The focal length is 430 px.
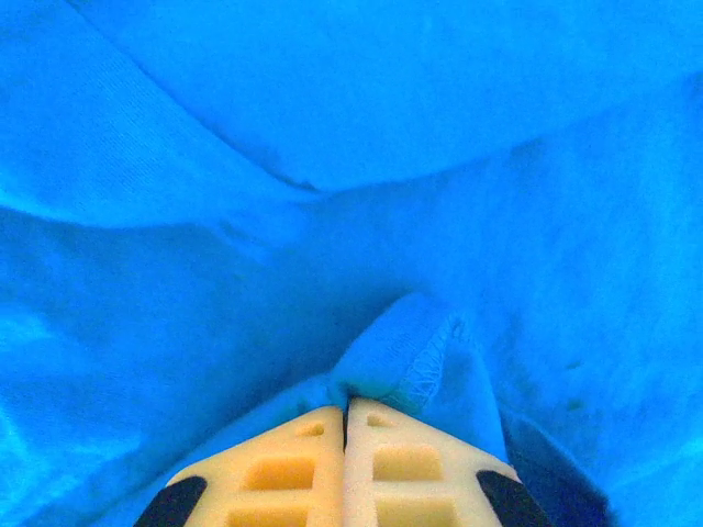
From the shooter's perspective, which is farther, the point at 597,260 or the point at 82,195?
the point at 597,260

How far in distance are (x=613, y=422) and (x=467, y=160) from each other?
87 mm

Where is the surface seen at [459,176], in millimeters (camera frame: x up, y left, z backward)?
(22, -28, -106)

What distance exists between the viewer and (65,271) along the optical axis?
10.4cm

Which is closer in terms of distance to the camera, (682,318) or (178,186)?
(178,186)

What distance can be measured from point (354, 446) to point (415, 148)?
6.6 centimetres

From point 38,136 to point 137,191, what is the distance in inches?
0.86

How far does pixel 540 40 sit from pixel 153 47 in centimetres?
8.6

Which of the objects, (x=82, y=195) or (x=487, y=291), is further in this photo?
(x=487, y=291)

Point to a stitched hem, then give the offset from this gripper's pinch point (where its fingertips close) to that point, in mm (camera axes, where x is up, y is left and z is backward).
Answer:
(426, 354), offset (15, -16, 0)

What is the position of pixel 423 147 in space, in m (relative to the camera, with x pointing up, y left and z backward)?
(0.027, -0.018, -0.101)

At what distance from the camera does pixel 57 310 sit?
10.5 cm

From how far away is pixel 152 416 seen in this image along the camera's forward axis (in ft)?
0.36

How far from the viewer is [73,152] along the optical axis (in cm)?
9.0

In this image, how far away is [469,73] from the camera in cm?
9.9

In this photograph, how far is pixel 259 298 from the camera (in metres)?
0.11

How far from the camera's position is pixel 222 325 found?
0.11m

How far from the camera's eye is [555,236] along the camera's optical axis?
0.11m
